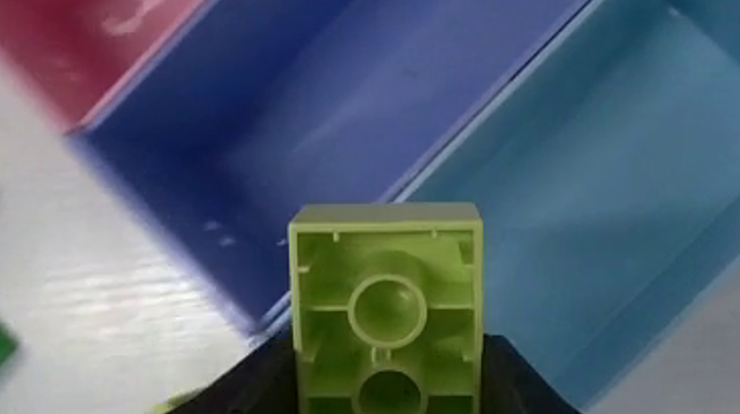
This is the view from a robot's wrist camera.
In this image, the closer of the dark blue box at <364, 37> and the pale yellow-green lego at <389, 344> to the gripper's fingertips is the pale yellow-green lego.
Considering only the image's vertical axis, the way the light blue box at <674, 148> lies from the dark blue box at <364, 37> is down.
Answer: to be horizontally centred in the photo, the light blue box at <674, 148> moves left.
